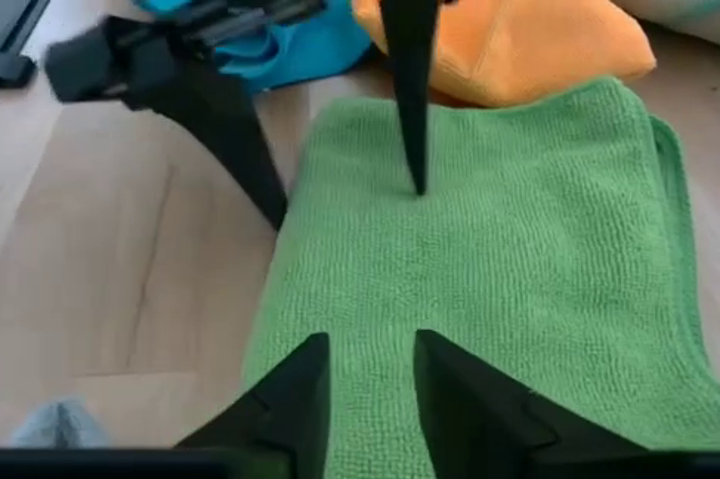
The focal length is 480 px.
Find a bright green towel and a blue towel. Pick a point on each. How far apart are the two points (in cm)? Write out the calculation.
Bright green towel: at (531, 260), depth ≈ 18.8 cm
Blue towel: at (308, 51), depth ≈ 28.2 cm
Gap in the image plane ≈ 15.5 cm
Depth gap = 28.2 - 18.8 = 9.4 cm
Straight-line distance = √(gap in the image plane² + depth gap²) = √(15.5² + 9.4²) = 18.1 cm
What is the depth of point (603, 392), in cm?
15.6
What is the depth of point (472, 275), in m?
0.190
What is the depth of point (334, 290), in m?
0.182
